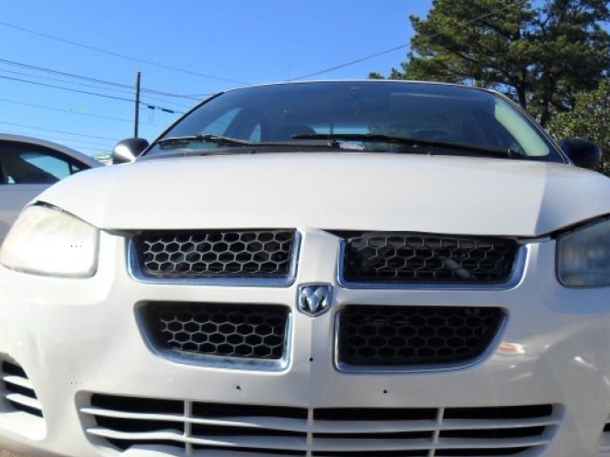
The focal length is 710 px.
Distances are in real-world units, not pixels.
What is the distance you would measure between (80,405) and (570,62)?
30.9 meters

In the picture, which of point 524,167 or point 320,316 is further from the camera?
point 524,167

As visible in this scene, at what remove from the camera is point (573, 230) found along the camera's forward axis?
184 centimetres

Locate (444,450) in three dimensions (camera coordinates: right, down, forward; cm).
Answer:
(34, 54, 166)

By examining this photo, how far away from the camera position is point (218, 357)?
1.72 m

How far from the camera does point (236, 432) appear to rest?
1.72 meters

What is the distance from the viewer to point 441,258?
176 centimetres

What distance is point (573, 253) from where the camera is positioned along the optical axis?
1.81m

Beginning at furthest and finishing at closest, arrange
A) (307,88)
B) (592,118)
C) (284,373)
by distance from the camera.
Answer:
(592,118), (307,88), (284,373)

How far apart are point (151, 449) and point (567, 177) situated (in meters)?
1.46

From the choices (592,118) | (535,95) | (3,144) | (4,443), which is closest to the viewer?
(4,443)

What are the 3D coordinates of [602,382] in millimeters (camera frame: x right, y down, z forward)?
(731, 379, 1671)

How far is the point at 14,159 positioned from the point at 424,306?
5.47m

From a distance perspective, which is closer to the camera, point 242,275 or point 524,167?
point 242,275

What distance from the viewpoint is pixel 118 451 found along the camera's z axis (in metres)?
1.77

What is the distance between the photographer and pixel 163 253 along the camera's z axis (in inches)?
73.1

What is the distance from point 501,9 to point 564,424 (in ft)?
103

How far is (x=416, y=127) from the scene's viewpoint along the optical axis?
2.99m

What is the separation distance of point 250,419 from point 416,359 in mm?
426

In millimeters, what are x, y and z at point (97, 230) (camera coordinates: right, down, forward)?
(-555, 7, 1945)

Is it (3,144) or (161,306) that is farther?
(3,144)

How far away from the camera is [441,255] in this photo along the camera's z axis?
1.76 meters

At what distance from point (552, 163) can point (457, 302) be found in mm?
1102
